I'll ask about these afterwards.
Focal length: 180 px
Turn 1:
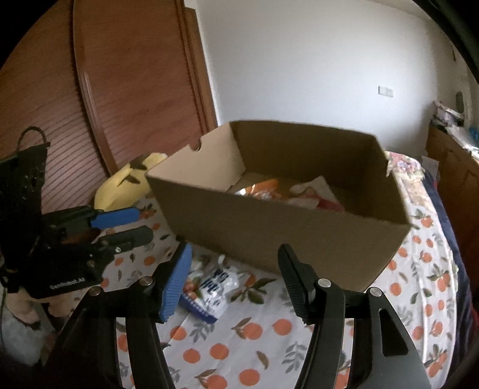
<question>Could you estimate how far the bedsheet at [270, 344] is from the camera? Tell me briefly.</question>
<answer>That's 14.7 cm.</answer>
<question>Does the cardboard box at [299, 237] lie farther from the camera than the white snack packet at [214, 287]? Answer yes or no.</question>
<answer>no</answer>
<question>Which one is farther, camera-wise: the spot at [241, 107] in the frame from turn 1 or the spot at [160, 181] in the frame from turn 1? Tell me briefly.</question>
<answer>Farther: the spot at [241, 107] in the frame from turn 1</answer>
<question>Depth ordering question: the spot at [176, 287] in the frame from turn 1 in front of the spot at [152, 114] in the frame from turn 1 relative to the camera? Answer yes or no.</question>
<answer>yes</answer>
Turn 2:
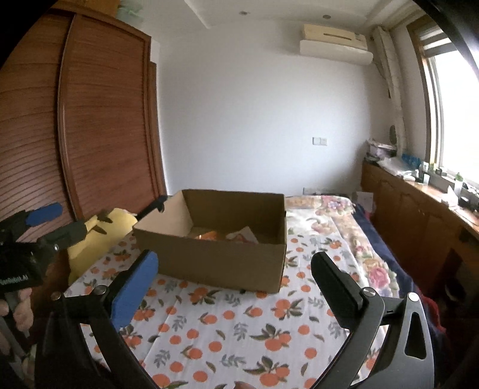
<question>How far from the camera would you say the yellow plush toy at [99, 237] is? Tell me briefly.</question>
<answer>59.4 cm.</answer>
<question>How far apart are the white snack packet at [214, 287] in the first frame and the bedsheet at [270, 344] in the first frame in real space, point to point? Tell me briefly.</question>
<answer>Around 9.5 cm.</answer>
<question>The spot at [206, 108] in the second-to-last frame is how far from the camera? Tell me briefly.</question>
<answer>It's roughly 112.4 cm from the lens.</answer>
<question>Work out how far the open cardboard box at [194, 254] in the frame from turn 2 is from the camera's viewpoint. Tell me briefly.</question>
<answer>31.9 cm.</answer>
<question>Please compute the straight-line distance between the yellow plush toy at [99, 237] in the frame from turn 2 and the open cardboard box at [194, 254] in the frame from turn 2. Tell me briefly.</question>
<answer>Best guess: 56.1 cm.</answer>
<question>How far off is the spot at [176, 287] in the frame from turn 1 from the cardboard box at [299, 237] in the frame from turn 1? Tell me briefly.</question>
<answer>It's about 11.4 cm.</answer>
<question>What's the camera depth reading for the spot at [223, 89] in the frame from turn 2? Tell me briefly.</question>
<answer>The camera is 185.3 cm from the spot at [223, 89] in the frame from turn 2.</answer>
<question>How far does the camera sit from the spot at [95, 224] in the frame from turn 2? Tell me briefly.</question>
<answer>The camera is 62.8 cm from the spot at [95, 224] in the frame from turn 2.</answer>
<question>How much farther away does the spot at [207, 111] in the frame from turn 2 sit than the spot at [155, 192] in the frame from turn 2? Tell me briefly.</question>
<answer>By about 67.5 cm.</answer>
